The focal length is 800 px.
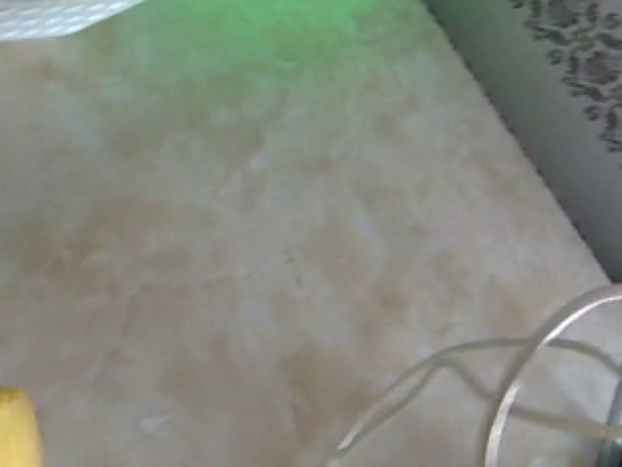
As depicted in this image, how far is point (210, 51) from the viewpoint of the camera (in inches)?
16.40

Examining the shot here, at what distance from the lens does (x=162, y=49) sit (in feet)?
1.279

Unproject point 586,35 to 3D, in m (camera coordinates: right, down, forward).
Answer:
(0.237, -0.170, 0.659)

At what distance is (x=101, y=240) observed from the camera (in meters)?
0.320

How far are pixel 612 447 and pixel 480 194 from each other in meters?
0.188

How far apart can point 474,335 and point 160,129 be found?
9.05 inches

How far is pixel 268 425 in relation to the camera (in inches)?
13.45

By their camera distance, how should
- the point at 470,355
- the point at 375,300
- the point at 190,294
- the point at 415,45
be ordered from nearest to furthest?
1. the point at 190,294
2. the point at 375,300
3. the point at 470,355
4. the point at 415,45

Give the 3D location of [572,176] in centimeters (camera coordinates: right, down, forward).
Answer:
(23.9, -5.2, 71.6)

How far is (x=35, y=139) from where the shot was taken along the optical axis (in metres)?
0.317

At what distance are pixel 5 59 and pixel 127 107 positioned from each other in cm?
5.8

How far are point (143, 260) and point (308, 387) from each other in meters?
0.096

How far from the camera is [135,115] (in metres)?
0.359

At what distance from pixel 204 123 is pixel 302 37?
0.127 m

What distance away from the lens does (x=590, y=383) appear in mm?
559

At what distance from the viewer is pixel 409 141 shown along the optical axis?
1.722ft

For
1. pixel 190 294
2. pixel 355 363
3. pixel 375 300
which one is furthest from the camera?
pixel 375 300

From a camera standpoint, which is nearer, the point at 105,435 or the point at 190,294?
the point at 105,435

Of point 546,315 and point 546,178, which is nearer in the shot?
point 546,315

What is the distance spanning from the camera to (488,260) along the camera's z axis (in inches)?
20.89

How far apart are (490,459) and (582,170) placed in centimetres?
35.7

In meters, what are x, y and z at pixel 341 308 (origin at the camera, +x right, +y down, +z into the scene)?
(0.015, 0.037, 0.406)

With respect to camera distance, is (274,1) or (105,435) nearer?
(105,435)
